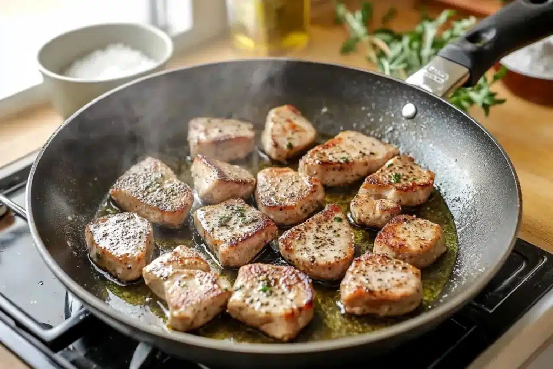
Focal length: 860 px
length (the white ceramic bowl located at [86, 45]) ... 4.3 inches
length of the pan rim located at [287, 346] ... 10.4 inches
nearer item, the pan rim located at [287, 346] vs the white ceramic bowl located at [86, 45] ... the pan rim
